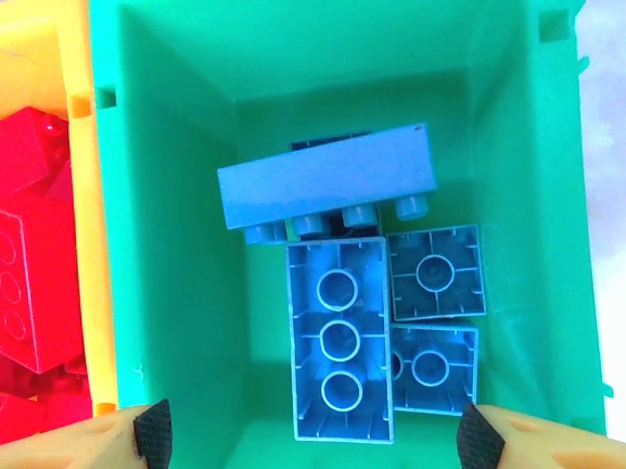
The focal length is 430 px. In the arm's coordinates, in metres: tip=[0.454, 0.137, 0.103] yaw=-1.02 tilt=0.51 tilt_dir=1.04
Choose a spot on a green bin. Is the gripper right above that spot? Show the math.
Green bin: at (180, 217)
Going straight down, the gripper lands at: (347, 374)
Error right in the picture ≈ -0.056 m
Error up in the picture ≈ 0.051 m
Picture right, in the arm's axes = (cos(yaw), sin(yaw)) = (cos(-1.02), sin(-1.02)) = (0.523, -0.852)
Picture up, in the arm's axes = (-sin(yaw), cos(yaw)) = (0.852, 0.523)
Move = error right × picture right + error up × picture up = -0.056 × (0.523, -0.852) + 0.051 × (0.852, 0.523) = (0.014, 0.074) m
Goal = tip + move = (0.454, 0.137) + (0.014, 0.074) = (0.468, 0.211) m
Distance to move = √(0.014² + 0.074²) = 0.075 m
Lined up (within 0.02 m)? 0.075 ≥ 0.02, so no
